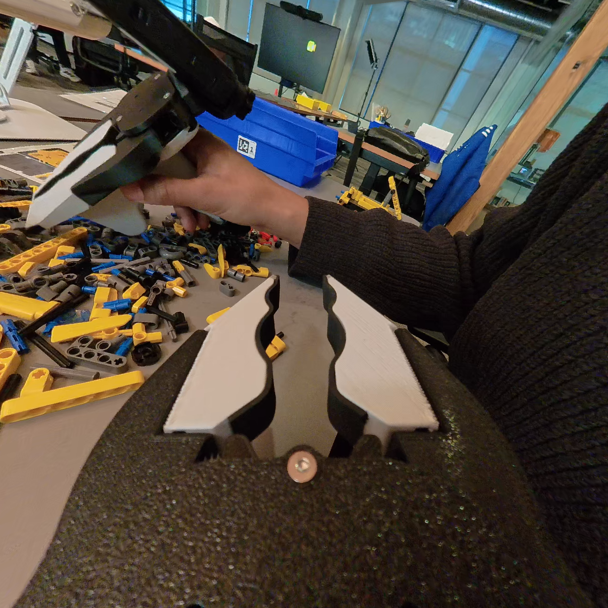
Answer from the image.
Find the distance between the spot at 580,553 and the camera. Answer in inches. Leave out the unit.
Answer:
4.5
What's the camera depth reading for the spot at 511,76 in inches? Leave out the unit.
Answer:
187.7
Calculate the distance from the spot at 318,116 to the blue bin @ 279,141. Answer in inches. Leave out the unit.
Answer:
152.4
